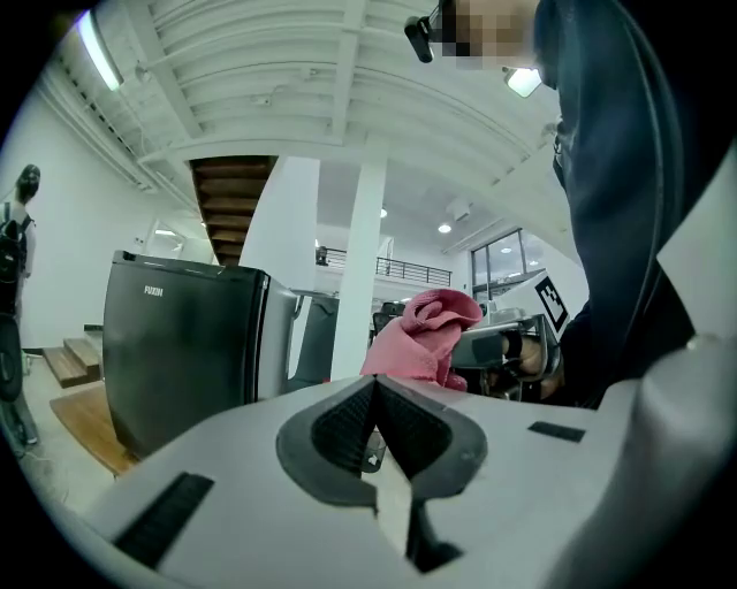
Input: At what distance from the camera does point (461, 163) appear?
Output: Somewhere near 161.6 cm.
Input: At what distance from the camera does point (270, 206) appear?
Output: Somewhere near 142.5 cm.
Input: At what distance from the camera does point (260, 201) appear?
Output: Somewhere near 135.6 cm.
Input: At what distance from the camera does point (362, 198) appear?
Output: Somewhere near 129.0 cm.
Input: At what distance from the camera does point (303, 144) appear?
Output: Somewhere near 133.2 cm.
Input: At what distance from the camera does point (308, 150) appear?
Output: Somewhere near 140.0 cm.
